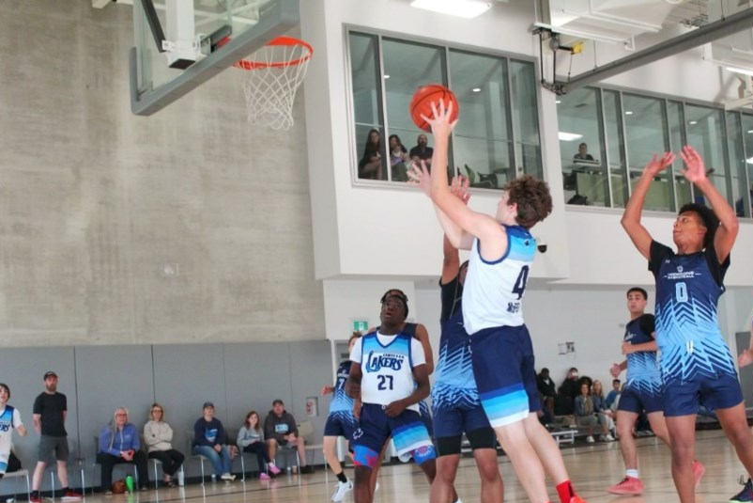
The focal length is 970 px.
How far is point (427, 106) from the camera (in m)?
5.738
